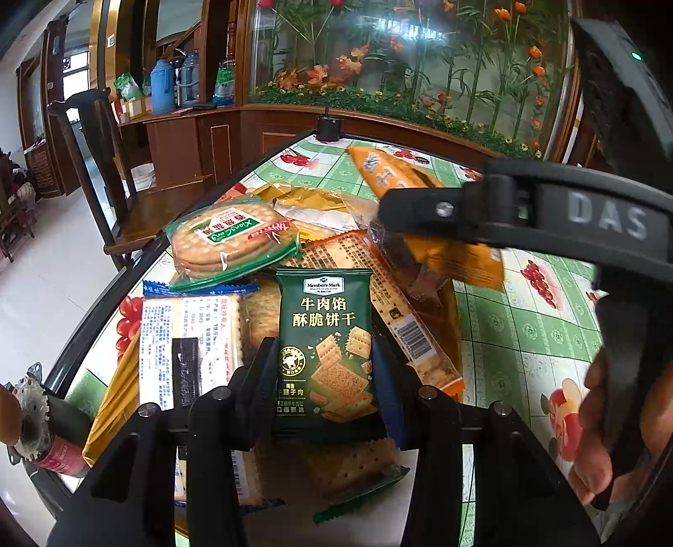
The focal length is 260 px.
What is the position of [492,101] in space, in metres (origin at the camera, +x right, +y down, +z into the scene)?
(0.867, -0.895, 0.888)

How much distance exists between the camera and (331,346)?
0.11 meters

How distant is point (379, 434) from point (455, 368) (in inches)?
2.73

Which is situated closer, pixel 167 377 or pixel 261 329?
pixel 167 377

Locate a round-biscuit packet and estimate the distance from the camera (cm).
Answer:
(229, 240), 14.2 cm

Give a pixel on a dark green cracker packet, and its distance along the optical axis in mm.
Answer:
(326,320), 120 mm

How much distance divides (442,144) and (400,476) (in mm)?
1325

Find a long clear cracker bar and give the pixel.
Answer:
[390,303]

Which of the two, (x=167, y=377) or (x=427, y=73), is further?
(x=427, y=73)

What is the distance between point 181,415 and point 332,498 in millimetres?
84

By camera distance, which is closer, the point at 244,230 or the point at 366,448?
the point at 366,448

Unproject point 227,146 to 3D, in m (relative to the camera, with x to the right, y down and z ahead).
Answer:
(-0.528, -0.712, 1.233)

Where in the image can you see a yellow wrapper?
(311, 202)

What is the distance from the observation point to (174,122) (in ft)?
3.44

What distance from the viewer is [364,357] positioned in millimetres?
111

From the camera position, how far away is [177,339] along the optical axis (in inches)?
4.13

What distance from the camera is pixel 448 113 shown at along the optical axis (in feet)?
3.27

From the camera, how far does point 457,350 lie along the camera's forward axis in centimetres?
14.2

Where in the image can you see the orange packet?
(458,257)

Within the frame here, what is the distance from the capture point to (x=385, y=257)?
15.7 centimetres

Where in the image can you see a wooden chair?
(105, 168)

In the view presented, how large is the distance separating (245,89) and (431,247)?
4.773 ft

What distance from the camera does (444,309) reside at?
165mm
